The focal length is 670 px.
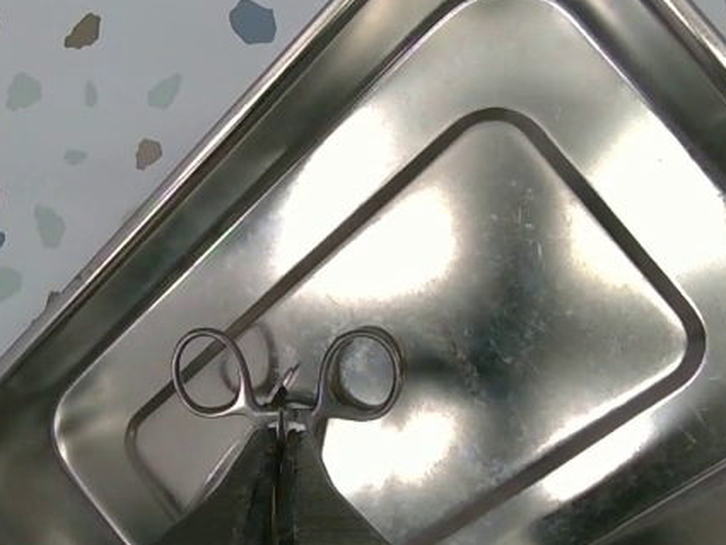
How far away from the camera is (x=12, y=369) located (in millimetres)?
185

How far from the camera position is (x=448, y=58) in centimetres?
18.9

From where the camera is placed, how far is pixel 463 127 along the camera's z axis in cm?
19.0

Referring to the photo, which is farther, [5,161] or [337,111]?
[5,161]

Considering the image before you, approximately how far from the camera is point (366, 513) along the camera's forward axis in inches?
8.24

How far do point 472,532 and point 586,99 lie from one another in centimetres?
12.9

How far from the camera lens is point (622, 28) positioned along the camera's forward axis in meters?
0.165

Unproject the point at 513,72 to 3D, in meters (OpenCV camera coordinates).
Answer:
(0.040, -0.053, 0.185)

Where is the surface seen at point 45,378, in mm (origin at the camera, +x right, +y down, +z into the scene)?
(-106, 35, 213)

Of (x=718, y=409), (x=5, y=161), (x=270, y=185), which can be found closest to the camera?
(x=718, y=409)

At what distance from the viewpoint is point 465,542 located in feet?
0.663

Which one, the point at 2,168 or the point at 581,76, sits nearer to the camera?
the point at 581,76

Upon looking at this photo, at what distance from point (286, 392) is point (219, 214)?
5.9 cm

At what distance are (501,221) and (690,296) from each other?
5.3 centimetres

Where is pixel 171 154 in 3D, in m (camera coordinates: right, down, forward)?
(-0.062, -0.038, 0.214)

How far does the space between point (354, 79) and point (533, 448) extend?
0.117 meters

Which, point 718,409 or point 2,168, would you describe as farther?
point 2,168

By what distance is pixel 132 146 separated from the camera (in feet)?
0.713

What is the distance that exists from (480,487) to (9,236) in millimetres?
184

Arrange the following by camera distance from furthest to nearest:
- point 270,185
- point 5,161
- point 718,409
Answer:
point 5,161 > point 270,185 > point 718,409

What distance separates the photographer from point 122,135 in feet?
0.715

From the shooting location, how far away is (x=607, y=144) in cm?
18.1
